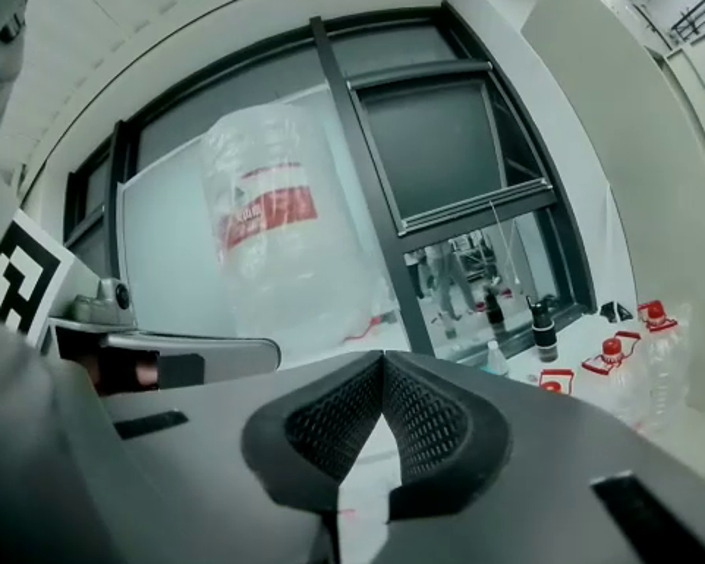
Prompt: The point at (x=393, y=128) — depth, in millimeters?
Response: 960 mm

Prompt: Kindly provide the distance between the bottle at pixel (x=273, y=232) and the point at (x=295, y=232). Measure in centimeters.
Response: 3.2 cm

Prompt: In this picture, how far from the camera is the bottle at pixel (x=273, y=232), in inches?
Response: 12.5 in

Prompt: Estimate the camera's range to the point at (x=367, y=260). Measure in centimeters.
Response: 39.7 cm

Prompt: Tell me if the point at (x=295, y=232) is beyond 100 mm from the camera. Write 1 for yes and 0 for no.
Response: 1

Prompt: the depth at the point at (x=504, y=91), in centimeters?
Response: 73.6 cm

